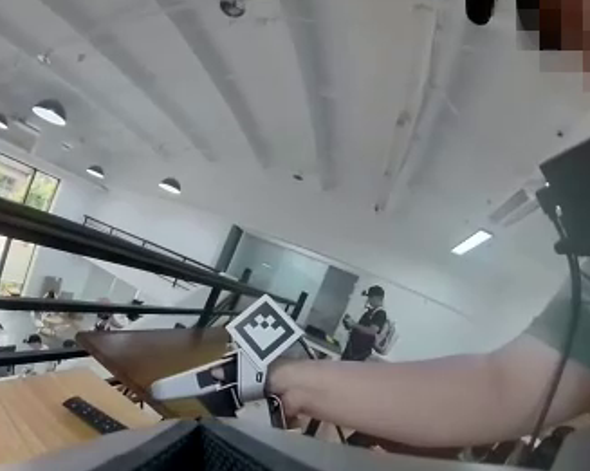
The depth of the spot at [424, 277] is 5.54 metres.
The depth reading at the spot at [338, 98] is 3.61 metres.
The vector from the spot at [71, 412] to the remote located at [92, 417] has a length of 0.04 metres.
